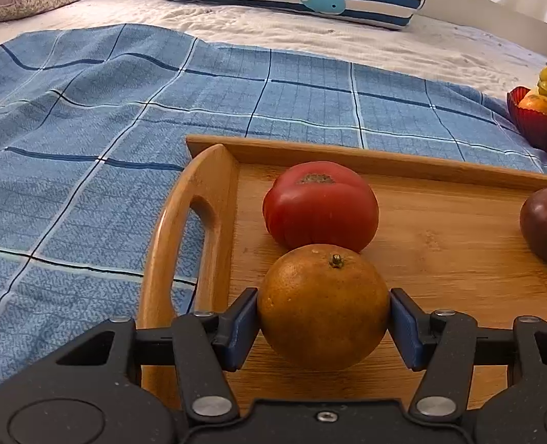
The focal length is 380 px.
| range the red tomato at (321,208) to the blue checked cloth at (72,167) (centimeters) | 20 |
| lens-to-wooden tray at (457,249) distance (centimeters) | 24 |
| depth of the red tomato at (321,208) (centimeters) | 20 |
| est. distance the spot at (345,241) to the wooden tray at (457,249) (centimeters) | 9 |
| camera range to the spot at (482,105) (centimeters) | 50 |
